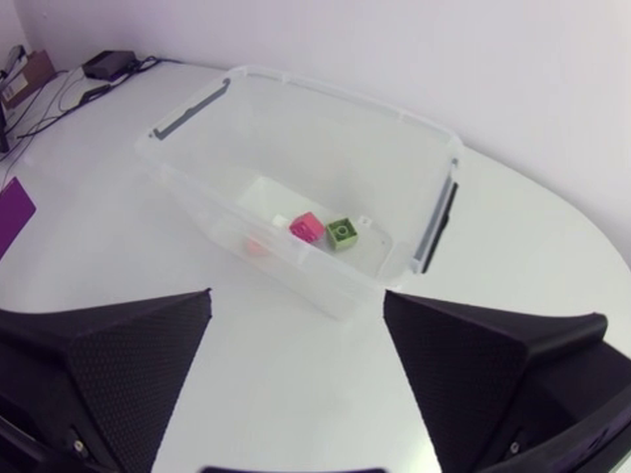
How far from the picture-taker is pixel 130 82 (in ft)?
2.194

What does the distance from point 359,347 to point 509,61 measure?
1.539 ft

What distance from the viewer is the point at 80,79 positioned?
0.744 metres

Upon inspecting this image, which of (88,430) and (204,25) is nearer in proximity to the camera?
(88,430)

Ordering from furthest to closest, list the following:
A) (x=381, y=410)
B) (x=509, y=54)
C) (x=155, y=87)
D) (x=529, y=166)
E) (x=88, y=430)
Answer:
(x=155, y=87)
(x=529, y=166)
(x=509, y=54)
(x=381, y=410)
(x=88, y=430)

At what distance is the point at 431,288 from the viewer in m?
0.360

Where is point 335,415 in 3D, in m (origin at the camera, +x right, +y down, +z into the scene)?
(0.024, 0.194, 0.281)

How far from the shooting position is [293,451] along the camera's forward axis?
0.850 feet

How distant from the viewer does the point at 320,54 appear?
0.511 m

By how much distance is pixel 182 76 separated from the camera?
0.654 meters

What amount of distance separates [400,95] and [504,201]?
0.896 ft

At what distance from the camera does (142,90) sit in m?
0.632

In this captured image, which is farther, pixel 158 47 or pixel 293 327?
pixel 158 47

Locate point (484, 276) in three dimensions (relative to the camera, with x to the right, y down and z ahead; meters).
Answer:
(0.235, 0.058, 0.367)

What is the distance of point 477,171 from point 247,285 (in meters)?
0.429

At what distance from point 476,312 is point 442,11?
471mm

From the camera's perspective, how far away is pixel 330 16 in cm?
42.8
